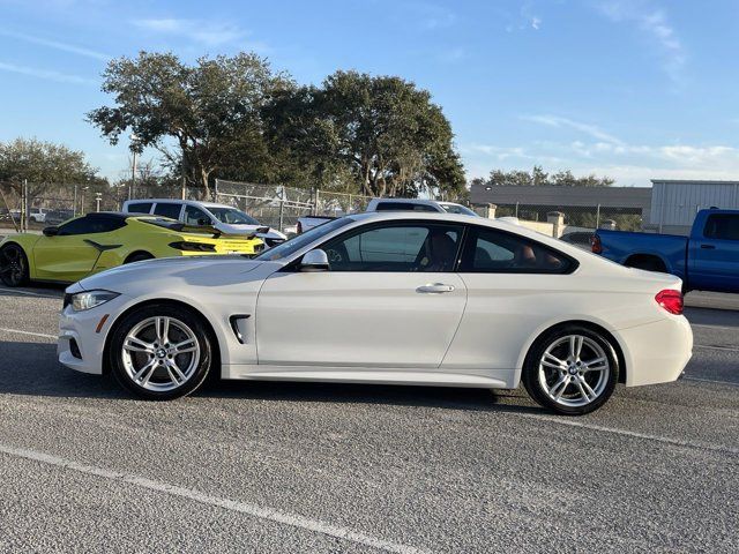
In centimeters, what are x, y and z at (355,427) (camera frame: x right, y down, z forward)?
(-10, 104, 529)

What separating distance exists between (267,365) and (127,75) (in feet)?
128

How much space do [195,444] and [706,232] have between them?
1208 cm

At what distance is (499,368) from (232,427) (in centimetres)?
202

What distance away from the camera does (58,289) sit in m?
12.9

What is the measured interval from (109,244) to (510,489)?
364 inches

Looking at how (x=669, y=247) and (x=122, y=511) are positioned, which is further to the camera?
(x=669, y=247)

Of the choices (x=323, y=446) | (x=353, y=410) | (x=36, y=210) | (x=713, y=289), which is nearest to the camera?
(x=323, y=446)

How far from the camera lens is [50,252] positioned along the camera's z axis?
12.4 metres

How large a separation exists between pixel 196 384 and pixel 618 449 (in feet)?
9.92

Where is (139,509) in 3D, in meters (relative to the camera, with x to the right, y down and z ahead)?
(-1.13, 1.14, 3.75)

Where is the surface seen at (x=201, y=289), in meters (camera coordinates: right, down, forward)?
(-1.25, 0.09, 5.70)

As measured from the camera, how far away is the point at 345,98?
4081cm

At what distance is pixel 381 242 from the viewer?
587cm

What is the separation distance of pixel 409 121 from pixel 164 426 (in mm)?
36428

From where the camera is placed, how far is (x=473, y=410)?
5.89 m

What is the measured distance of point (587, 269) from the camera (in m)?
5.91

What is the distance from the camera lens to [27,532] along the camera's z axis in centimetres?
346

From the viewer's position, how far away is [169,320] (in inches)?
225

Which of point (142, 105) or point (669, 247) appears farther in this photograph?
point (142, 105)

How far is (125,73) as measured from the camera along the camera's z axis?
40.7m

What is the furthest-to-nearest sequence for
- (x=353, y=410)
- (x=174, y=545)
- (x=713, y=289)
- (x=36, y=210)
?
(x=36, y=210)
(x=713, y=289)
(x=353, y=410)
(x=174, y=545)

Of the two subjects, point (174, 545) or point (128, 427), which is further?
point (128, 427)
